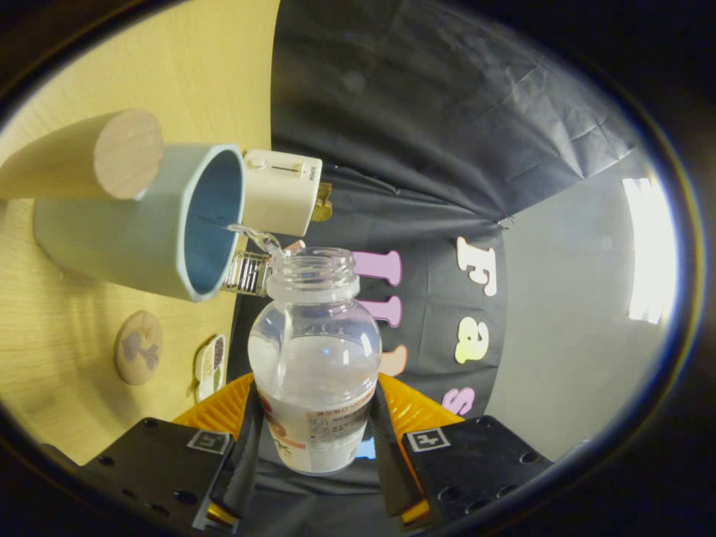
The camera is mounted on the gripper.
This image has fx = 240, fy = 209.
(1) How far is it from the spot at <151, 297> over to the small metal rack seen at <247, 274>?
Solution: about 207 millimetres
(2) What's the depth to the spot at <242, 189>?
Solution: about 108 millimetres
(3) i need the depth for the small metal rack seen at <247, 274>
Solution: about 368 millimetres
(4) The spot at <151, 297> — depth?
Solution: about 161 millimetres
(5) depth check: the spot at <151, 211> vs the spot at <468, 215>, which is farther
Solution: the spot at <468, 215>
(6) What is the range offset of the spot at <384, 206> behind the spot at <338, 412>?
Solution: about 1044 millimetres
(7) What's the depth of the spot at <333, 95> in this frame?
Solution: about 686 millimetres
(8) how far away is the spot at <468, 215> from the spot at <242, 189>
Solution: about 1499 millimetres
